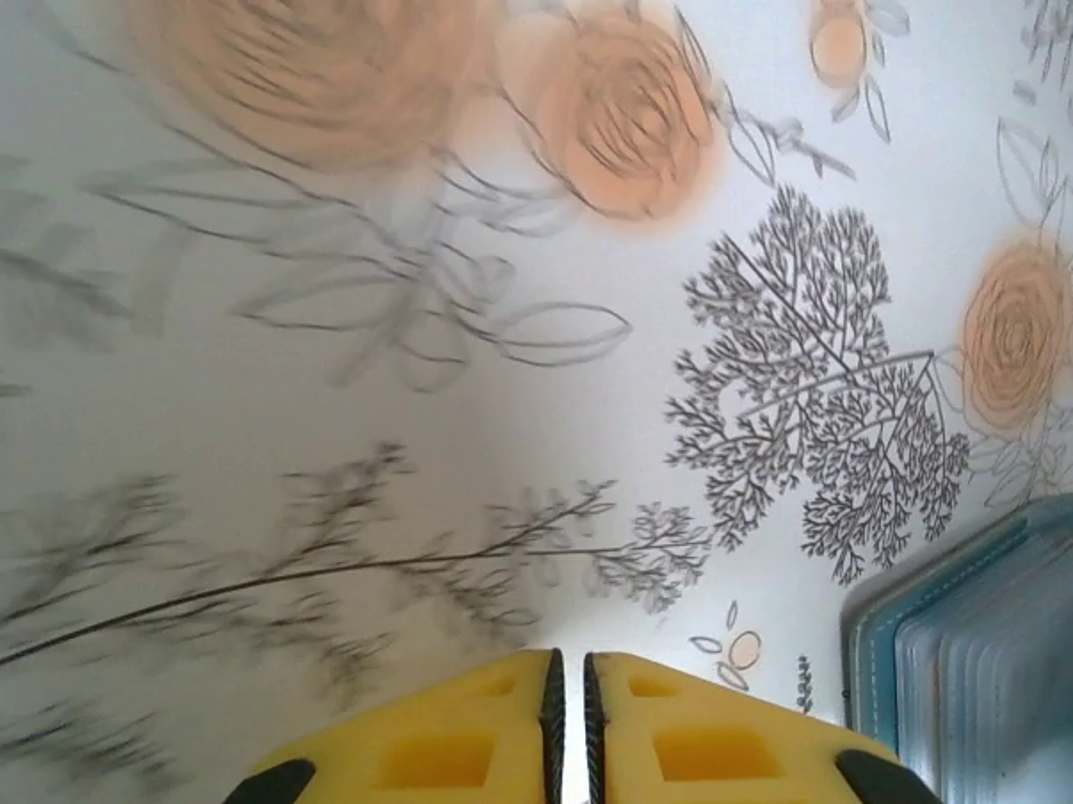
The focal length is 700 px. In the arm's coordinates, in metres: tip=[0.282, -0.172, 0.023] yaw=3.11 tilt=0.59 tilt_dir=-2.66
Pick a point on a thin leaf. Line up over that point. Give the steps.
Thin leaf: at (547, 333)
Going straight down, the gripper lands at: (541, 650)
Error right in the picture ≈ 0.002 m
Error up in the picture ≈ 0.047 m
Picture right, in the arm's axes = (cos(yaw), sin(yaw)) = (cos(3.11), sin(3.11)) = (-1.000, 0.032)
Picture up, in the arm's axes = (-sin(yaw), cos(yaw)) = (-0.032, -1.000)
Move = error right * picture right + error up * picture up = 0.002 * (-1.000, 0.032) + 0.047 * (-0.032, -1.000) = (-0.004, -0.047) m
New position = tip + move = (0.282, -0.172) + (-0.004, -0.047) = (0.278, -0.219) m
Distance to move = sqrt((-0.004)^2 + (-0.047)^2) = 0.047 m
Lined up to begin with (within 0.02 m)? 0.047 >= 0.02, so no
